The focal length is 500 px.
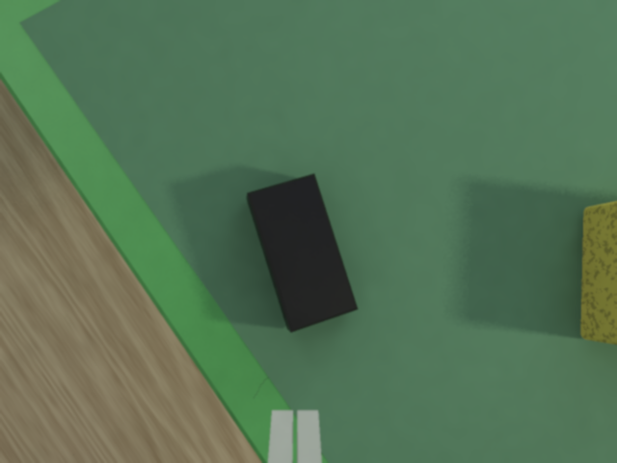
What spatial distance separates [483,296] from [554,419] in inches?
2.72

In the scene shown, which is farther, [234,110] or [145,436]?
[145,436]

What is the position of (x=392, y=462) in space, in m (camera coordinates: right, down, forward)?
(0.039, 0.107, 0.232)

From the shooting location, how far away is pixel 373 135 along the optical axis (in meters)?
0.24

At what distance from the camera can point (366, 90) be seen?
0.25 metres

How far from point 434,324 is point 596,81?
0.16 meters

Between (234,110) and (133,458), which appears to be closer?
(234,110)

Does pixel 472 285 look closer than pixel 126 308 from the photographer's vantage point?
Yes

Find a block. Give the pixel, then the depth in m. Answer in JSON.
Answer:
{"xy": [301, 252], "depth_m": 0.217}

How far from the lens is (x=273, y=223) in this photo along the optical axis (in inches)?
8.52

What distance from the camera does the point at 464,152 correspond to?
0.825 ft

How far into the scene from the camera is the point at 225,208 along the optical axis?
9.09 inches

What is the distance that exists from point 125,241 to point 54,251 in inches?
30.34

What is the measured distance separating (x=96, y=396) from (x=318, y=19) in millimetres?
841

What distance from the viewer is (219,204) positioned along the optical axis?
0.23 meters

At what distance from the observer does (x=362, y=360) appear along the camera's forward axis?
0.768 ft

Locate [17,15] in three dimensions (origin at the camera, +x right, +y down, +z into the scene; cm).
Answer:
(-13.1, -9.7, 22.5)

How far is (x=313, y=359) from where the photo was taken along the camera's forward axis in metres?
0.23
